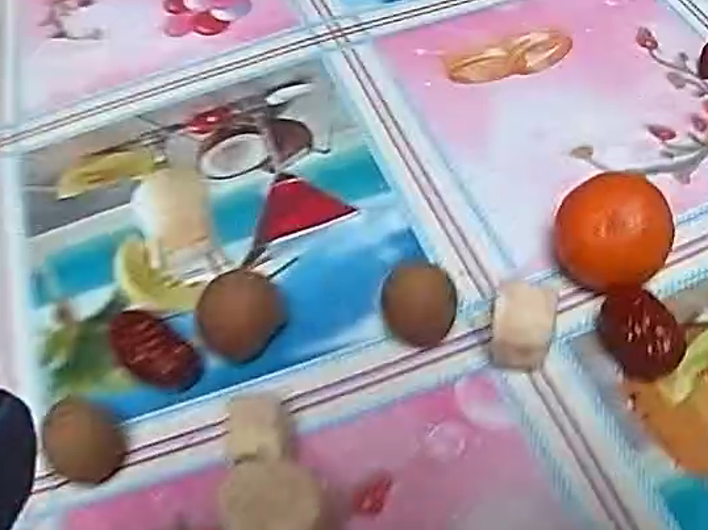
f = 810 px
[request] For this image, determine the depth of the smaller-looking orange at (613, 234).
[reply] 213 millimeters.
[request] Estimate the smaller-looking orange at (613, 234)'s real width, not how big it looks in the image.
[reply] 34 millimeters.
